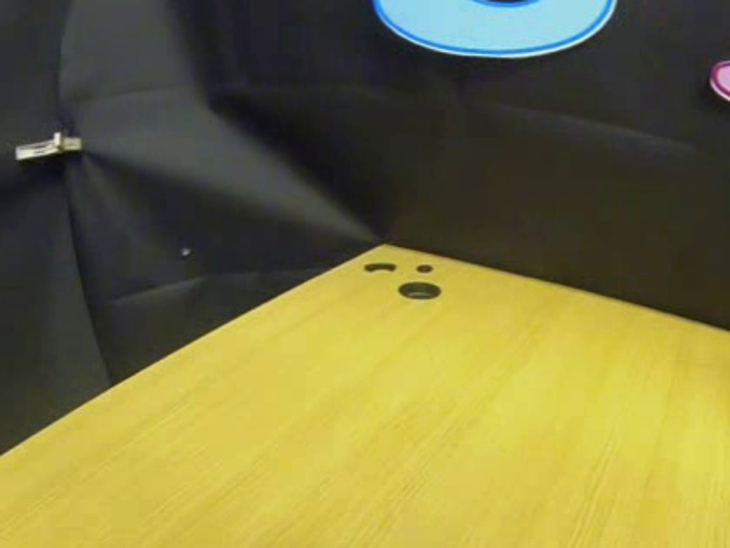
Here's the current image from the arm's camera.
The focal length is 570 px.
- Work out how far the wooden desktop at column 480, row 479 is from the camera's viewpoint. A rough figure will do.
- 37 cm
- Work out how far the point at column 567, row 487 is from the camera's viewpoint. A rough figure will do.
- 36 cm
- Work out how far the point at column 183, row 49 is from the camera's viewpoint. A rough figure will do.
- 72 cm
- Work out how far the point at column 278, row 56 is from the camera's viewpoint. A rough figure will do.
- 69 cm
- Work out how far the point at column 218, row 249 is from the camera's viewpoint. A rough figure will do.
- 82 cm
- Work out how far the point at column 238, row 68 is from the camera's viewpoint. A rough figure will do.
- 73 cm
